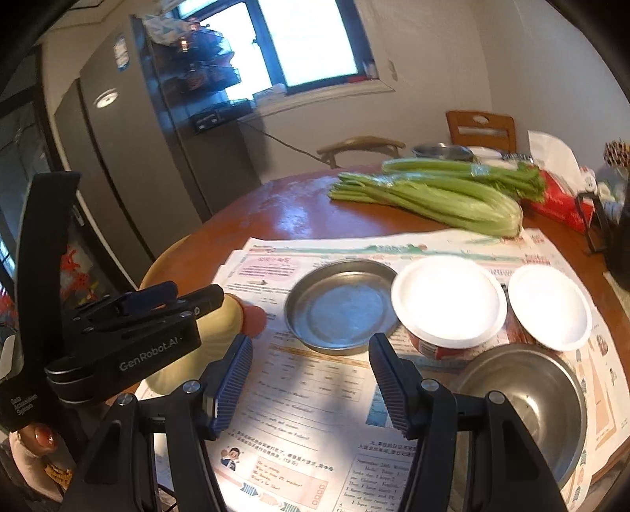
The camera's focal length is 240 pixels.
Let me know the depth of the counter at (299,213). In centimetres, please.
51.1 centimetres
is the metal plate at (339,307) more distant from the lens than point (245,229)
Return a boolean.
False
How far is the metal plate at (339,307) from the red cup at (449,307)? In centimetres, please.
12.8 centimetres
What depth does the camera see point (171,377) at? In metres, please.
0.209 metres
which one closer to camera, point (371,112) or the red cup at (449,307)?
The red cup at (449,307)
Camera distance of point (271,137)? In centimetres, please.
126.6 centimetres
